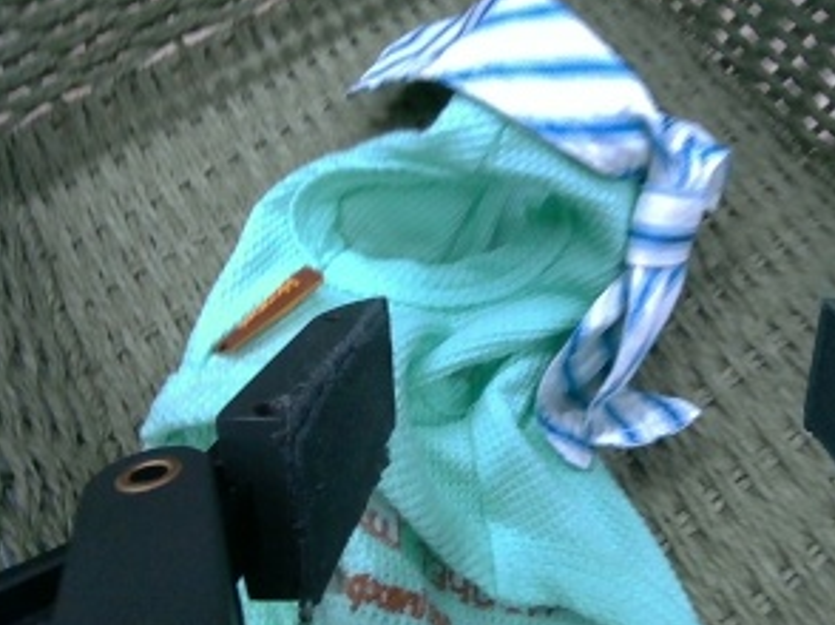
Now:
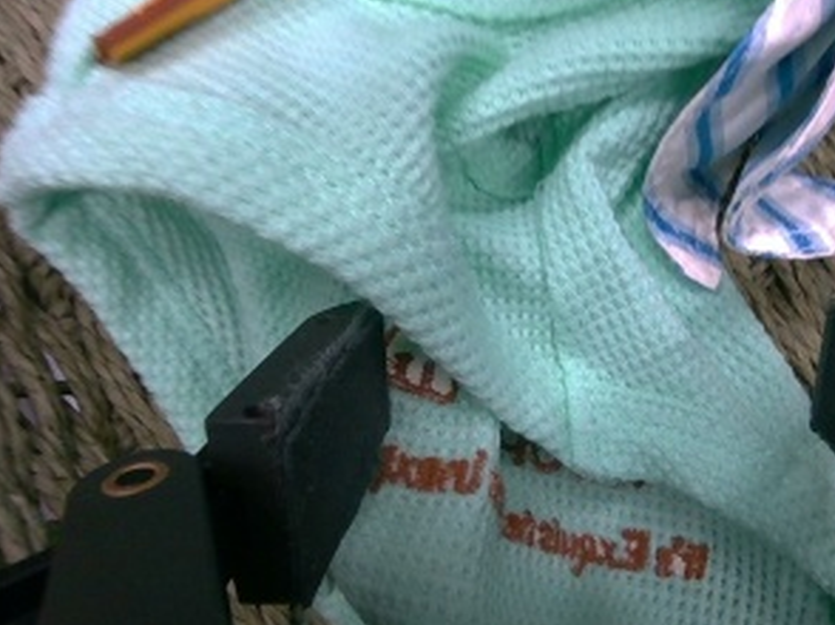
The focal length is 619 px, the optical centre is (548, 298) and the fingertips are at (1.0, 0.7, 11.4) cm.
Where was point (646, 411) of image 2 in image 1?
[544, 554]
